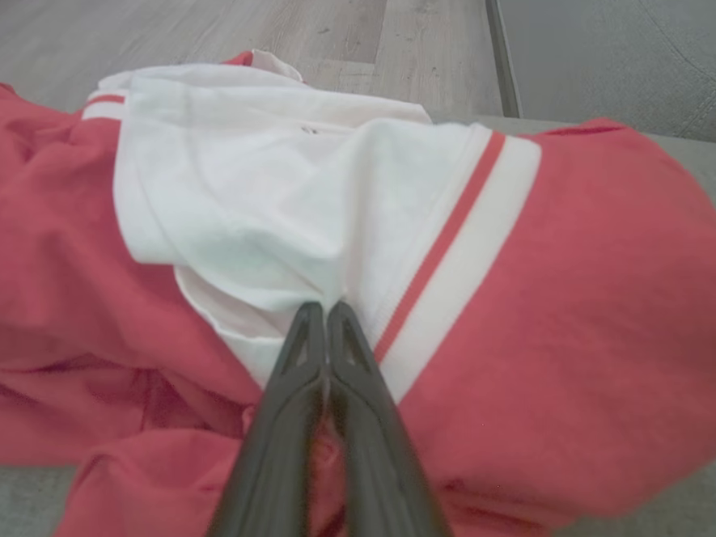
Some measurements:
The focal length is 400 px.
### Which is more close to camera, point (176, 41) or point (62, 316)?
point (62, 316)

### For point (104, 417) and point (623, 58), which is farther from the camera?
point (623, 58)

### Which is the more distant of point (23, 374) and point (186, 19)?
point (186, 19)

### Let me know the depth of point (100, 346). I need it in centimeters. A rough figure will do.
11

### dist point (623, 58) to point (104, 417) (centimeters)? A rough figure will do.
54

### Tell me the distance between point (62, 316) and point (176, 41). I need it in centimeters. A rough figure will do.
119

